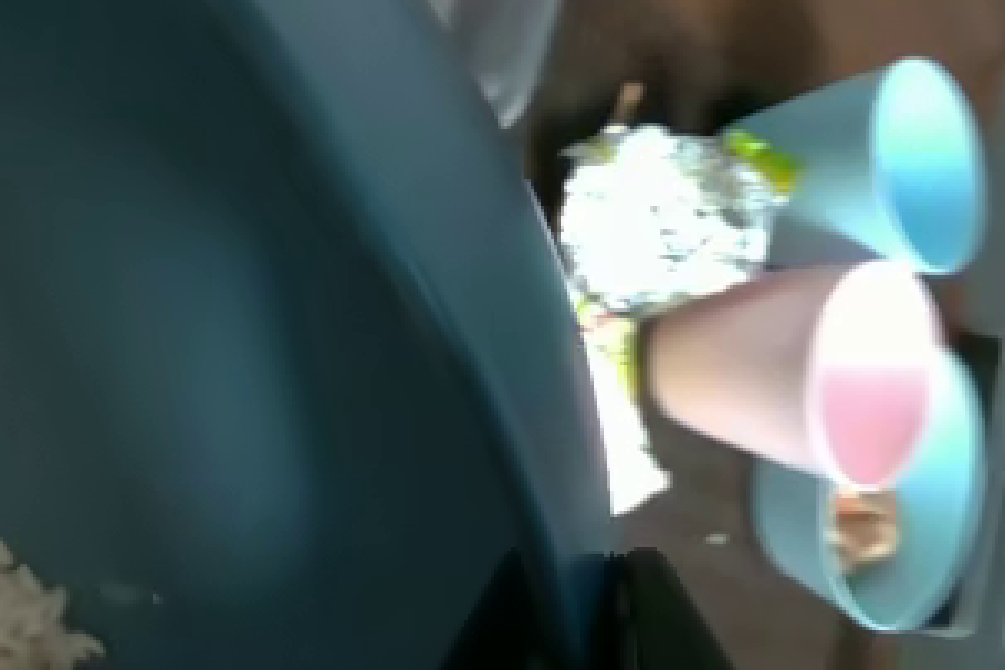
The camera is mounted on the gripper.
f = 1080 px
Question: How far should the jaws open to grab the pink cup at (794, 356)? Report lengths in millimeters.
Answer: Roughly 65 mm

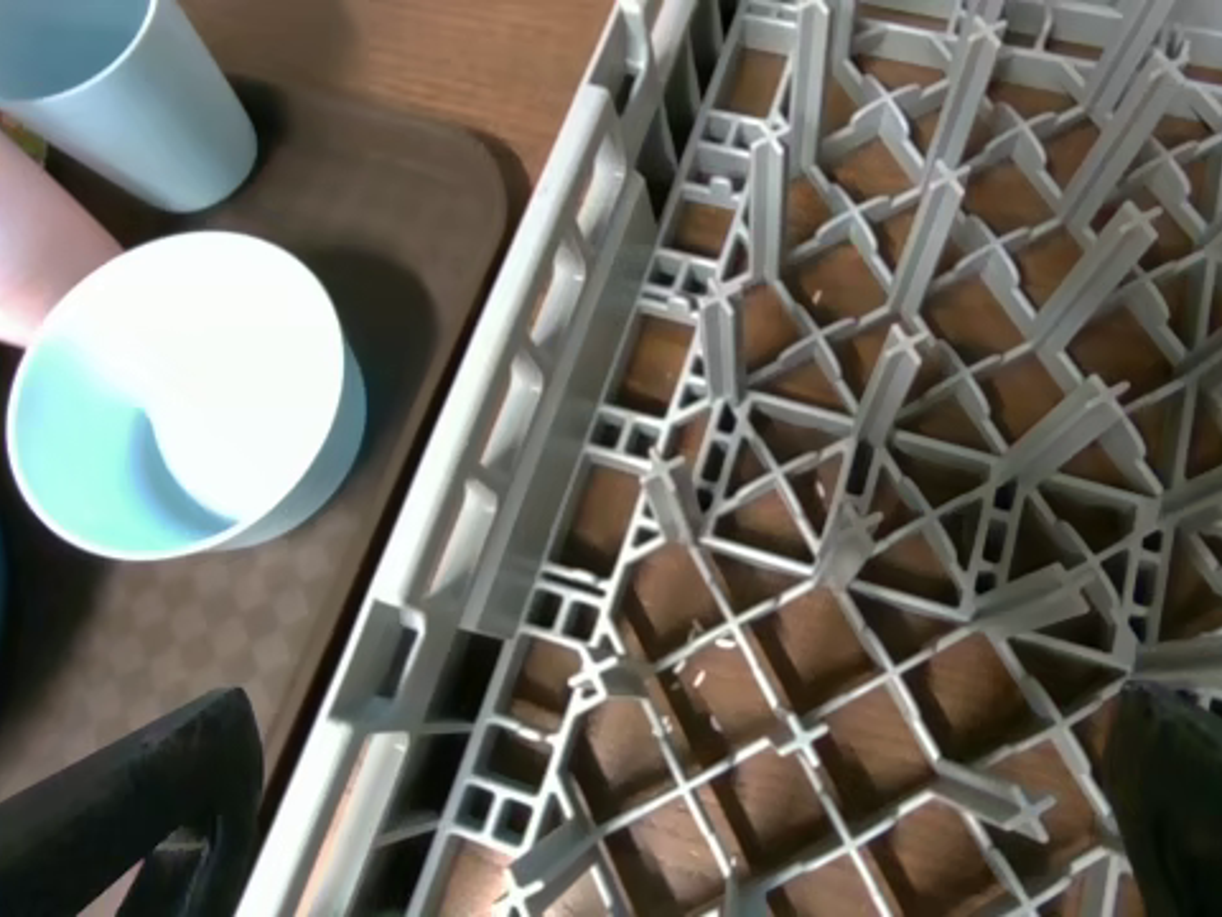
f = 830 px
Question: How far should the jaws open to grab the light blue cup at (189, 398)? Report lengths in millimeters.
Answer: Roughly 119 mm

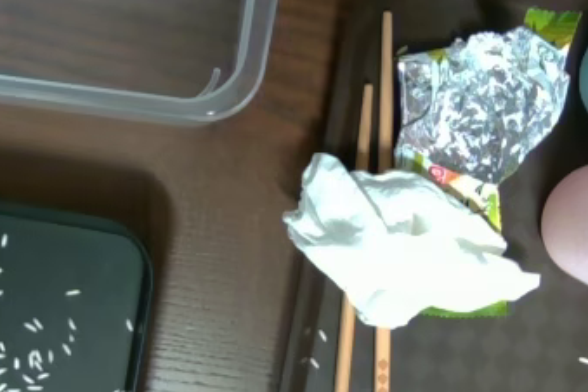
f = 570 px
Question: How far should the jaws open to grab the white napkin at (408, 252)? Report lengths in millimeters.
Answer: Roughly 63 mm

